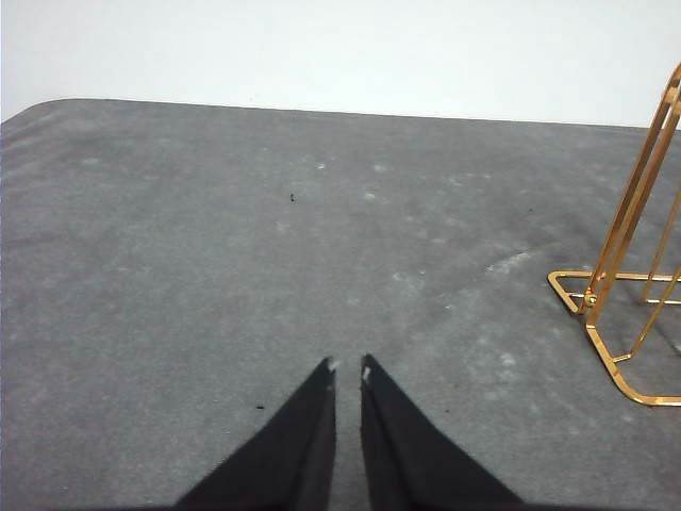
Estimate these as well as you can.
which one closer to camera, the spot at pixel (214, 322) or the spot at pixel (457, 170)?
The spot at pixel (214, 322)

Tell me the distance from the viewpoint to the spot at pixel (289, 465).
3.0 inches

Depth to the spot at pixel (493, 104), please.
28.3 inches

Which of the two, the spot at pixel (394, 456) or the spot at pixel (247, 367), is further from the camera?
The spot at pixel (247, 367)

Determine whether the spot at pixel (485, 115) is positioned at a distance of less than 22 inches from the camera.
No

